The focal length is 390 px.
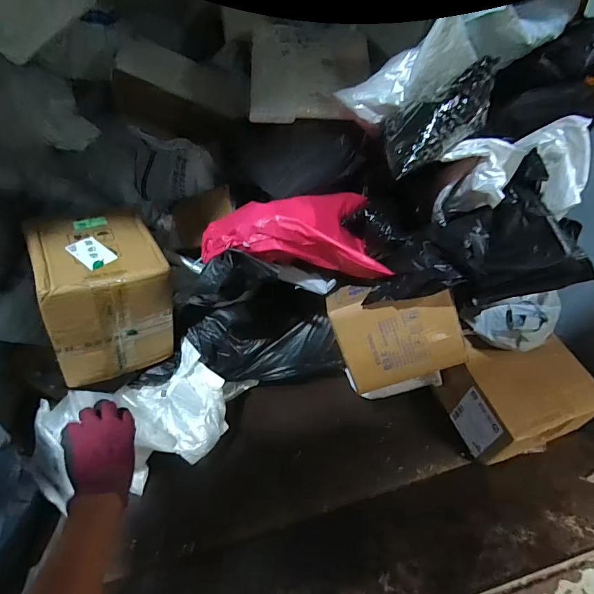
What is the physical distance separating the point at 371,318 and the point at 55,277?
40.1 cm

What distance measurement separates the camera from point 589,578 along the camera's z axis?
445mm

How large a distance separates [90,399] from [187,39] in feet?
2.469

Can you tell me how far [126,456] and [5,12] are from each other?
0.542 meters

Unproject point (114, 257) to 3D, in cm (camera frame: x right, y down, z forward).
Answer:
(-24.9, -5.3, 53.4)

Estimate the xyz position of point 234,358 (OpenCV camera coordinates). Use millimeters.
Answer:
(-107, 105, 671)

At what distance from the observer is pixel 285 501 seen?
610mm

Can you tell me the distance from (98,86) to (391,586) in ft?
2.977

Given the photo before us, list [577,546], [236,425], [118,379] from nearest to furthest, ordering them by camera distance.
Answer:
[577,546] < [118,379] < [236,425]

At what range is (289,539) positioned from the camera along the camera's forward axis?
0.559 m

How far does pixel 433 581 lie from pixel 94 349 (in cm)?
53.4

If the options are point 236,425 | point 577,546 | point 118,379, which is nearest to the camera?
point 577,546

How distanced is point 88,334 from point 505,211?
22.25 inches

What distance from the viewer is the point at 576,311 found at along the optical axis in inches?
25.10

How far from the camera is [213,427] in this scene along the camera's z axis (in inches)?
24.79

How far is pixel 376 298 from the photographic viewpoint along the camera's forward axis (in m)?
0.504

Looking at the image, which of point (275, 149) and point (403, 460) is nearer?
point (275, 149)

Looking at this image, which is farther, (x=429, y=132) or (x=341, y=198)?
(x=341, y=198)

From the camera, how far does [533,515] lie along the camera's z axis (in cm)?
52.8

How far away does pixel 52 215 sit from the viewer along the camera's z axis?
59.9cm

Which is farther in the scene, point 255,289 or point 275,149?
point 255,289

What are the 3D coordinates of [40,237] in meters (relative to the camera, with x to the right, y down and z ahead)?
(-0.342, -0.079, 0.522)

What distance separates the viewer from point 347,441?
2.260ft
